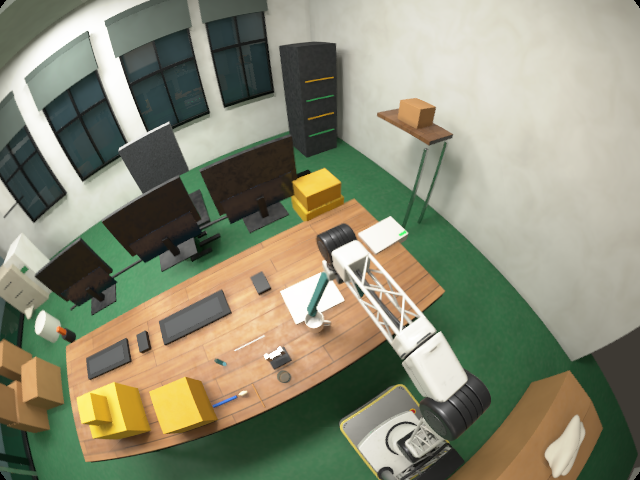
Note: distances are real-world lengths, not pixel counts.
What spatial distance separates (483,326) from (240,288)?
209.4 cm

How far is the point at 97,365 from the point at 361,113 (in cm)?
388.4

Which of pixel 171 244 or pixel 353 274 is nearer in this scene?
pixel 353 274

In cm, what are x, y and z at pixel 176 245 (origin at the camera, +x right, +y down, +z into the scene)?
(-95.7, 3.7, 139.1)

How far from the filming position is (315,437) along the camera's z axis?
132.8 cm

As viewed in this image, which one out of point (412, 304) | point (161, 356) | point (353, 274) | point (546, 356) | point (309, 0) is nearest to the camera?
point (412, 304)

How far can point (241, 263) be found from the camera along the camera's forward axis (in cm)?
139.1

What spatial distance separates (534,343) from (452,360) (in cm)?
235.1

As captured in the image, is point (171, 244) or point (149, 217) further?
point (171, 244)

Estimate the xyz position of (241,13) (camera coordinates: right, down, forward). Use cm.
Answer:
(-105.7, -304.9, 204.3)

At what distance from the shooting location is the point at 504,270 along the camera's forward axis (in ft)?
6.61

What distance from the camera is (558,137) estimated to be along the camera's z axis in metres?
1.01

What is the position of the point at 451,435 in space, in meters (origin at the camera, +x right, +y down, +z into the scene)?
(0.257, 0.382, 0.303)

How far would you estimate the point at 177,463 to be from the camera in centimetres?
107.9

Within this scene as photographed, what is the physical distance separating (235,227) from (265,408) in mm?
2086

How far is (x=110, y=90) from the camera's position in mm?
1854

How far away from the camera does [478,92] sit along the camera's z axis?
4.770 ft

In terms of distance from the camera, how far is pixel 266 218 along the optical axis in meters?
1.60

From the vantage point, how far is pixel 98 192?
2.63 m

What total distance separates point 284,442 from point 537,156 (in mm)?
2951

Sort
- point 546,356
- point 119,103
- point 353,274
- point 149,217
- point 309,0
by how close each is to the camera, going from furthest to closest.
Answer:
1. point 309,0
2. point 119,103
3. point 546,356
4. point 149,217
5. point 353,274

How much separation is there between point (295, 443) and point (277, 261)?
1376 mm
